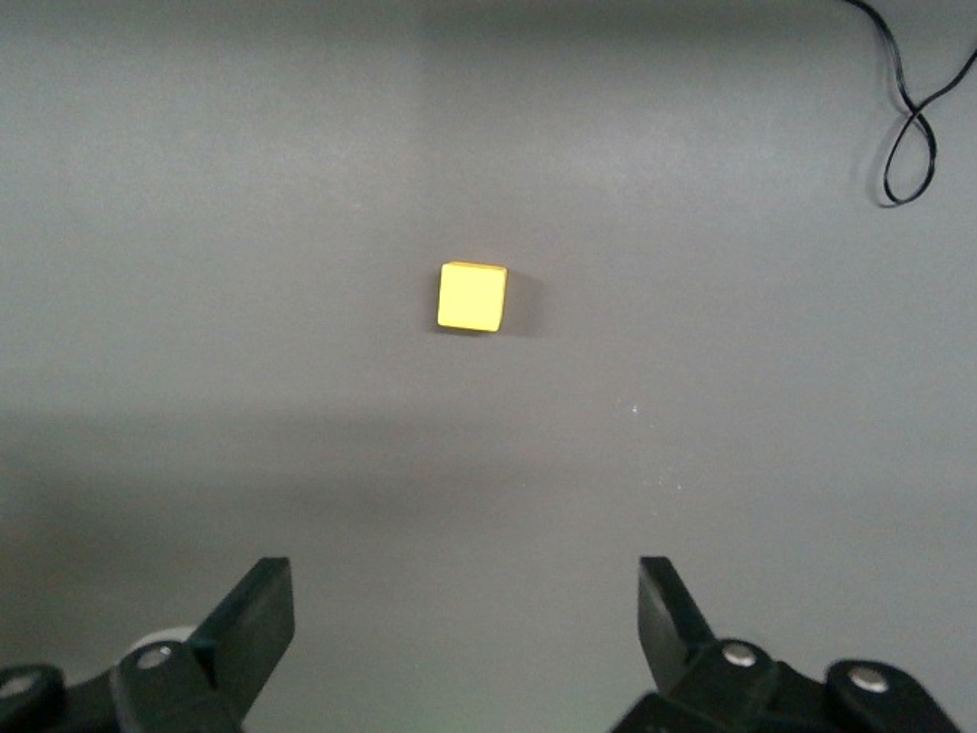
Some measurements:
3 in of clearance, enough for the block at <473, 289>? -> yes
